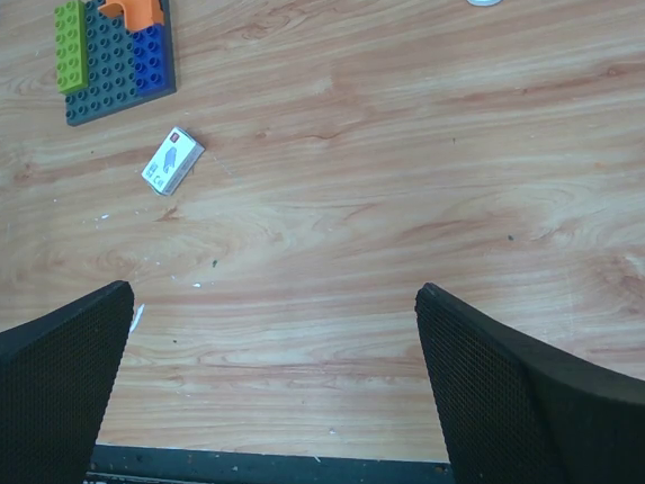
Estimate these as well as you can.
In the real scene, the point at <575, 433> and the point at <240, 339> are separated by 35.0 centimetres, point to point.
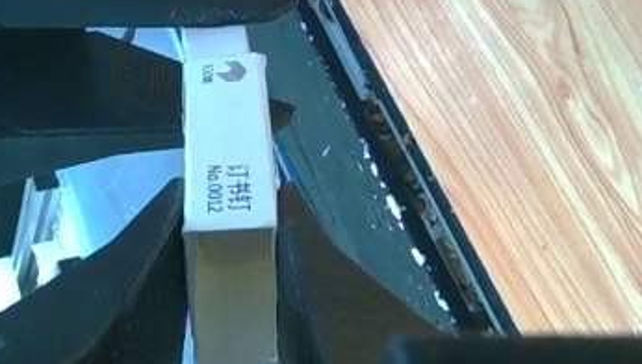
In the real scene, the point at <91, 277> and the point at <427, 342> are separated by 7.0 centimetres, point to point.
